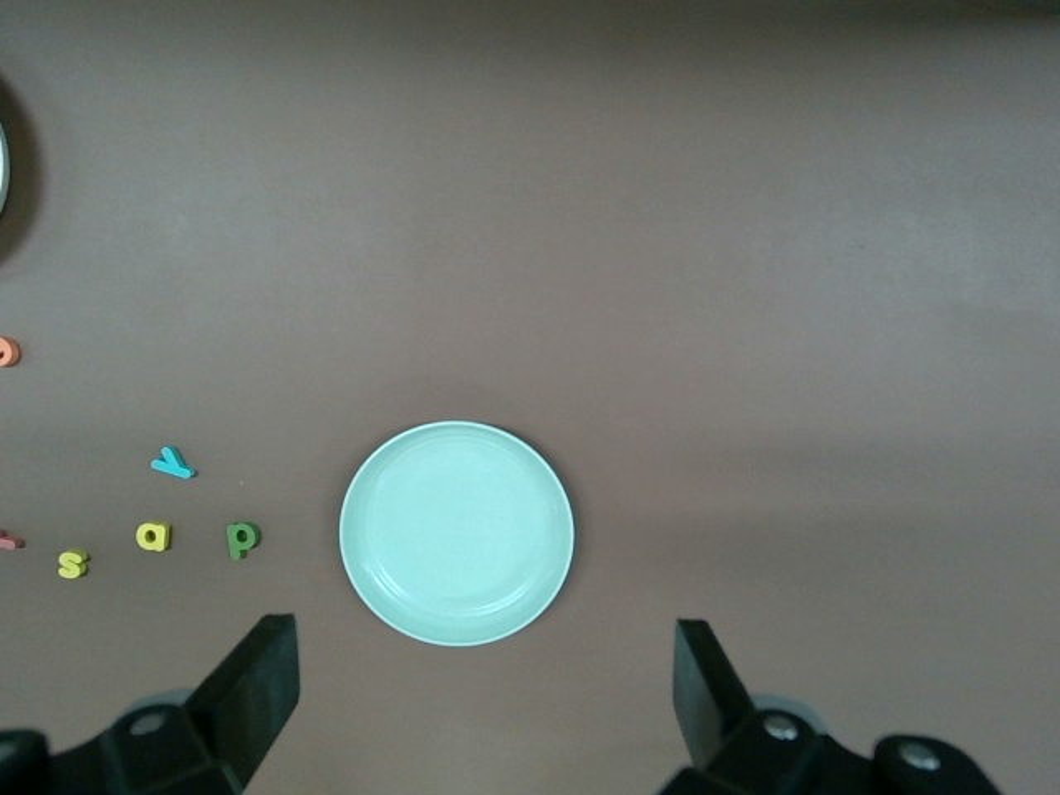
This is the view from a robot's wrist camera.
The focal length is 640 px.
Tell me if the green plate is wider than 10 cm. Answer: yep
